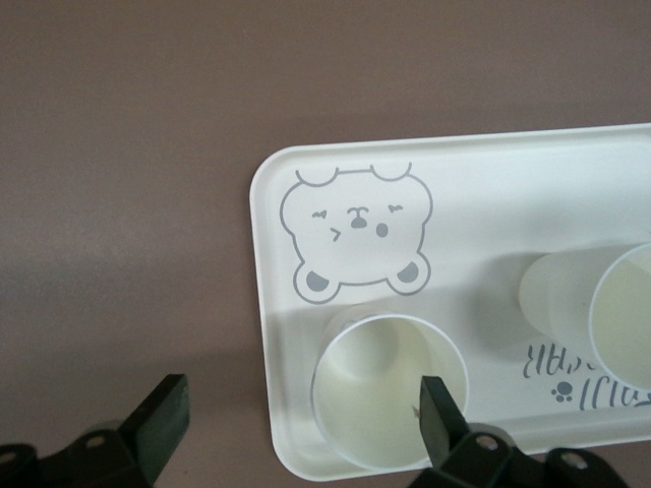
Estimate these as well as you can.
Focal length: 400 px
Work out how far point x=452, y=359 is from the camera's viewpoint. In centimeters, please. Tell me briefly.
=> 21.3 cm from the camera.
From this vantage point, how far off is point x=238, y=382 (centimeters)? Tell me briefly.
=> 26.7 cm from the camera.
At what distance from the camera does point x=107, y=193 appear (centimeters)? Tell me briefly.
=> Estimated at 25.8 cm.
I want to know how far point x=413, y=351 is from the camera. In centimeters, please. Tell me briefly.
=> I'd say 26.9 cm.
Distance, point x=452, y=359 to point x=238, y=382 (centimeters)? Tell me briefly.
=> Close to 14.2 cm.
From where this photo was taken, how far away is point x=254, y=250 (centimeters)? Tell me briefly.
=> Somewhere near 25.1 cm.
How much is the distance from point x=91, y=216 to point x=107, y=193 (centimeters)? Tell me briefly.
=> It comes to 1.8 cm.
